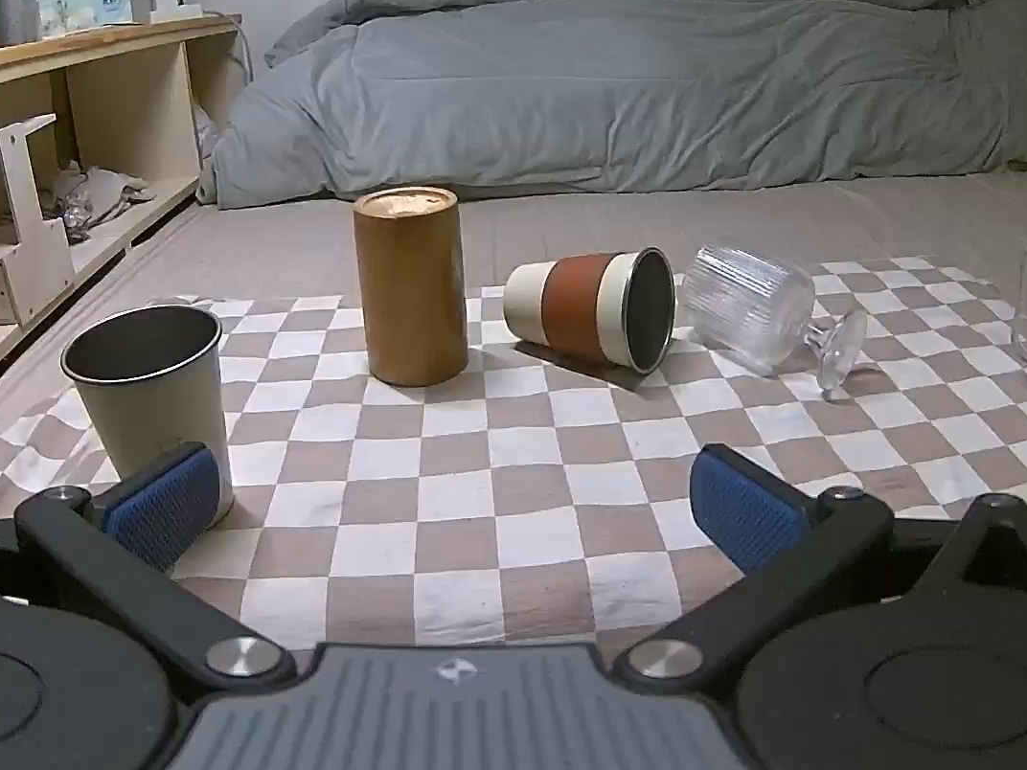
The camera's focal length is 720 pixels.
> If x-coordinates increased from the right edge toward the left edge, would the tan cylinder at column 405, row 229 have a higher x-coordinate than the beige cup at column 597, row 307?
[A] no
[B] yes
B
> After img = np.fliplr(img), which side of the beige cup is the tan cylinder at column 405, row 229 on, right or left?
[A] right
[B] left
A
